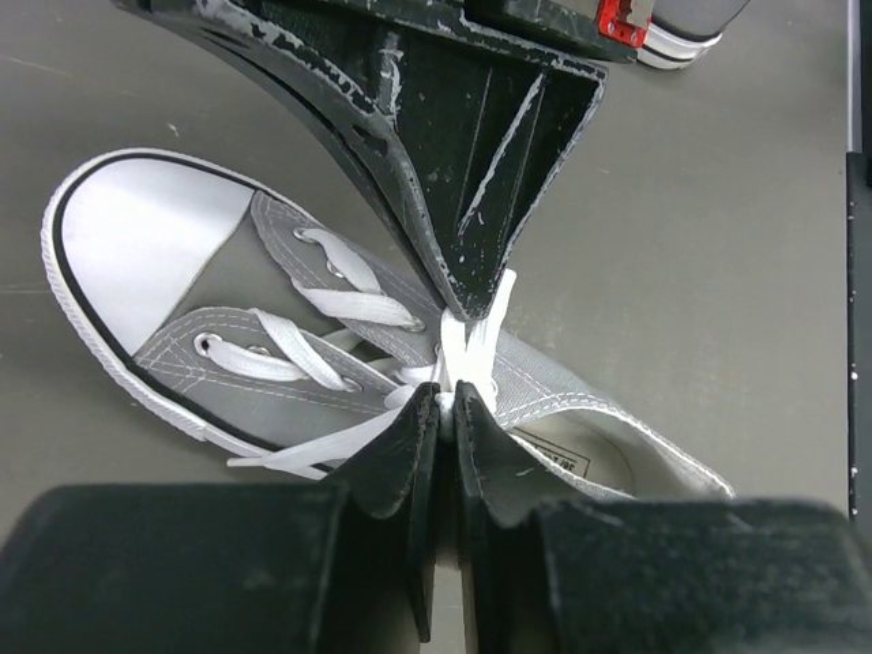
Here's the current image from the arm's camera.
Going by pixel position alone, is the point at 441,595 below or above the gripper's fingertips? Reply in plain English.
The point at 441,595 appears below the gripper's fingertips in the frame.
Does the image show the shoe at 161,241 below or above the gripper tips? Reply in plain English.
The shoe at 161,241 appears above the gripper tips in the image.
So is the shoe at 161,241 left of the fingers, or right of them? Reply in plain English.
left
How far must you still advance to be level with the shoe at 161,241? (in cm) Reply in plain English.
About 5.1 centimeters, forward only.
